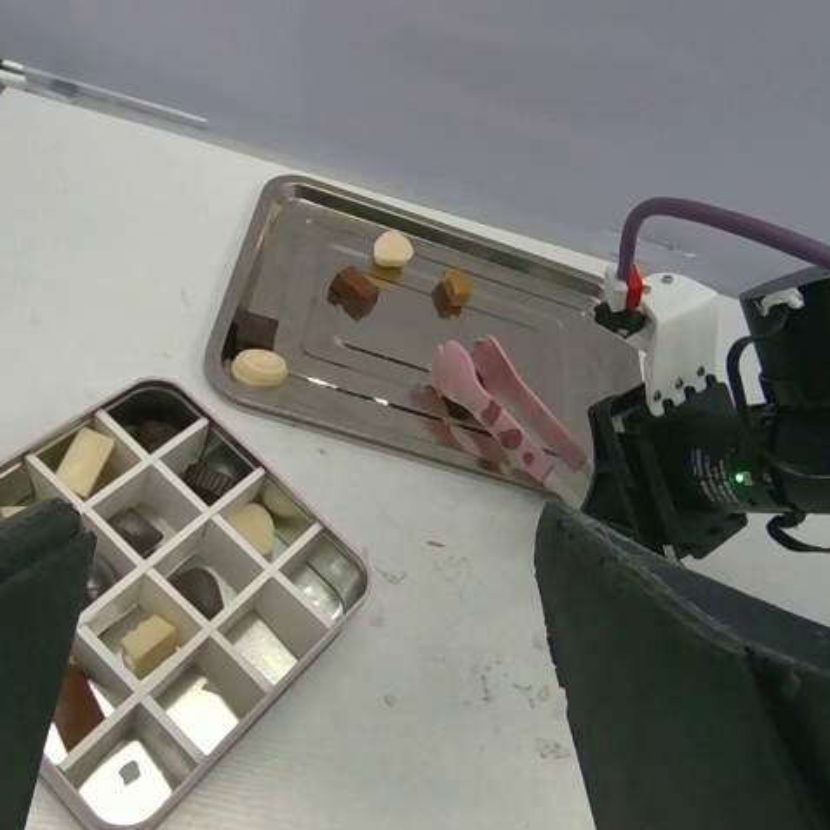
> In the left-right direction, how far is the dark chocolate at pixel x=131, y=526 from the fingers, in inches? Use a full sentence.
With respect to the gripper tips, the lateral displacement of the dark chocolate at pixel x=131, y=526 is 4.1 in left.
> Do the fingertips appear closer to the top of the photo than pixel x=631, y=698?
Yes.
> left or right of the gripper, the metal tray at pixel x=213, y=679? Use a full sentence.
In the photo, the metal tray at pixel x=213, y=679 is found to the left of the gripper.
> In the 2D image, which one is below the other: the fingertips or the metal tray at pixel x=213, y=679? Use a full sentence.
In the 2D image, the metal tray at pixel x=213, y=679 is below the fingertips.
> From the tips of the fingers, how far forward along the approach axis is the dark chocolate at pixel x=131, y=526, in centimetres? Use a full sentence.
Along the tool axis, the dark chocolate at pixel x=131, y=526 sits beyond the tool tip by 13.7 cm.
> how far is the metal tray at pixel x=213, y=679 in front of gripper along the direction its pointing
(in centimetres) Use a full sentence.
Counting only the direction the gripper points, the metal tray at pixel x=213, y=679 is ahead of the jaw tips by 6.3 cm.
